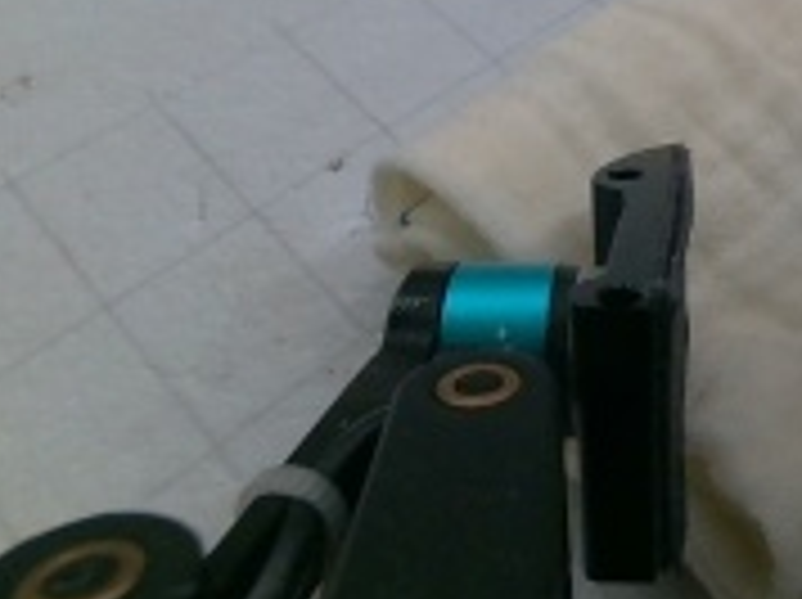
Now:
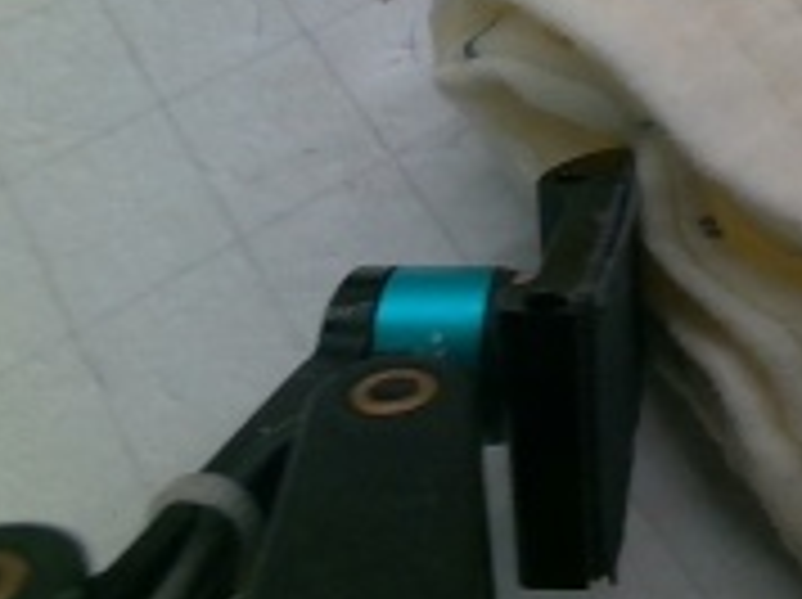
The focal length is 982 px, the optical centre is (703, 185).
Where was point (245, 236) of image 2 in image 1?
[222, 442]
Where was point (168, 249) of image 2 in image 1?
[137, 468]
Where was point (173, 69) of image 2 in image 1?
[114, 267]
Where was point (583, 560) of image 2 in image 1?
on the gripper
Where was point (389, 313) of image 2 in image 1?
on the gripper
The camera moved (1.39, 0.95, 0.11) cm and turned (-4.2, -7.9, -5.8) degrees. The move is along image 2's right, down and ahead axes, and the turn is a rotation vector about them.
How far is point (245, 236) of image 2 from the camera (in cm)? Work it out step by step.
Match in image 1: (222, 442)
Lens distortion: small
Corrected for the turn = (222, 442) rotated by (4.2, 7.9, 5.8) degrees = (368, 315)
Shift in x = 368 − 245 = 123 px
Pixels from centre = 368 − 703 = -335 px
Depth = (focal length × move right − pixels from centre × move ahead) ÷ shift = (982 × 1.39 − (-335) × 0.11) ÷ 123 = (1364.98 − (-36.85)) ÷ 123 = 1401.83 ÷ 123 = 11.4 cm
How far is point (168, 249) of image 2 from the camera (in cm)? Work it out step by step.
Match in image 1: (137, 468)
Lens distortion: small
Corrected for the turn = (137, 468) rotated by (4.2, 7.9, 5.8) degrees = (292, 329)
Shift in x = 292 − 168 = 124 px
Pixels from centre = 292 − 703 = -411 px
Depth = (focal length × move right − pixels from centre × move ahead) ÷ shift = (982 × 1.39 − (-411) × 0.11) ÷ 124 = (1364.98 − (-45.21)) ÷ 124 = 1410.19 ÷ 124 = 11.4 cm
